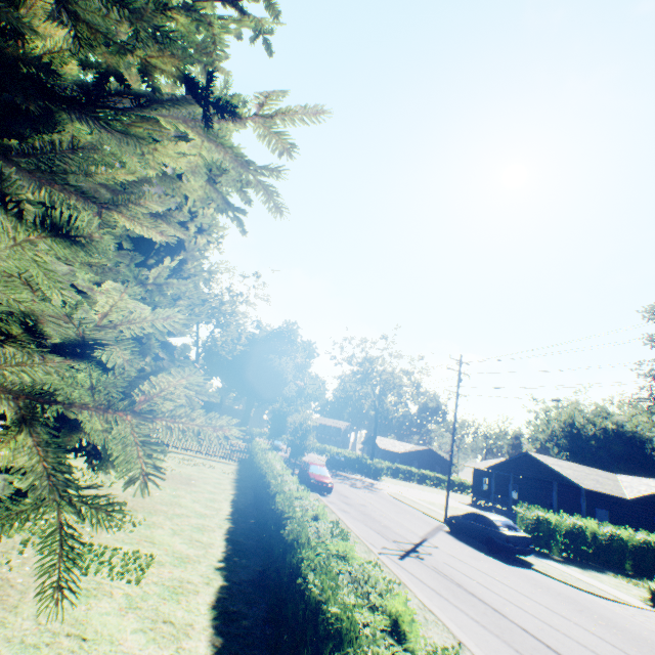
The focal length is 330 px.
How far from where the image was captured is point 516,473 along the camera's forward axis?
32.4m

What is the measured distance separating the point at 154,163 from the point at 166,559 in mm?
8752

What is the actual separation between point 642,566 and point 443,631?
23793mm

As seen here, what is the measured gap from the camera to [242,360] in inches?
2532

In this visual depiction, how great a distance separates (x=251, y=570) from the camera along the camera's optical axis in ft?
27.1

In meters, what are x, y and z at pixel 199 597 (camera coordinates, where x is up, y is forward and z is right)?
(-5.38, 6.53, -2.56)

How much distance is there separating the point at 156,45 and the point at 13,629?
7.49 m

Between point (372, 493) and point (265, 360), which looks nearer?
point (372, 493)

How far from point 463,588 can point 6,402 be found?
43.3 feet

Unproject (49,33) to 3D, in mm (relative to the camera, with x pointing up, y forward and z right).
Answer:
(3497, 3893, -3303)

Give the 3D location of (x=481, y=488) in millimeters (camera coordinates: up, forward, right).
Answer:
(-21149, 42969, 20209)

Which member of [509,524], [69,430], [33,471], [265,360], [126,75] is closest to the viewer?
[33,471]

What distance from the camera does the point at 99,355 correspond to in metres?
2.41

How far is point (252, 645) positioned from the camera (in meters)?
5.49

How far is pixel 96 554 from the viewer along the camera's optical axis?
716 centimetres

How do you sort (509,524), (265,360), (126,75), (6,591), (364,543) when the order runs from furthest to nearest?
(265,360) → (509,524) → (364,543) → (6,591) → (126,75)

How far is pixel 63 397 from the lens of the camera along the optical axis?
238cm

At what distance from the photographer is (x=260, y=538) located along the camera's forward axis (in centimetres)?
1010

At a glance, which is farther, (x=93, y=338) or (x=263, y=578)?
(x=263, y=578)

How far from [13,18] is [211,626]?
26.6 ft

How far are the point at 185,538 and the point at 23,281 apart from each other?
9.55 metres

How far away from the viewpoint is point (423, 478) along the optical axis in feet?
187

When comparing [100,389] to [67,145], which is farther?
[67,145]
